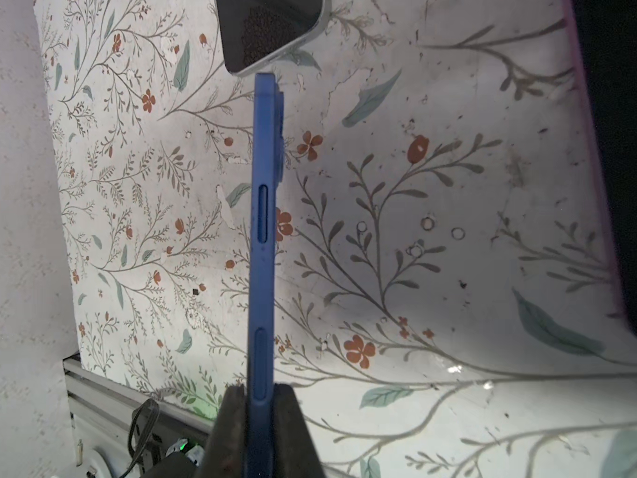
Which is more close to camera, the bare blue phone located at column 263, row 237 or the surface at column 358, row 74?
A. the bare blue phone located at column 263, row 237
B. the surface at column 358, row 74

A

Say the depth of the surface at column 384, row 8.
A. 9 cm
B. 14 cm

B

How far away from the viewer does the surface at column 392, row 400 sit?
A. 16 cm
B. 62 cm
C. 32 cm

A

How far does the surface at column 124, row 147 lie from the point of view of this shot?
A. 47 cm
B. 27 cm
C. 141 cm
D. 82 cm

B

How far apart, point to point, are the bare blue phone located at column 263, row 237 and the surface at column 124, row 147?
A. 123 cm
B. 57 cm
C. 12 cm
D. 26 cm

D

Which one is farther, camera-wise: the surface at column 219, row 112 or the surface at column 98, row 256?
A. the surface at column 219, row 112
B. the surface at column 98, row 256

B

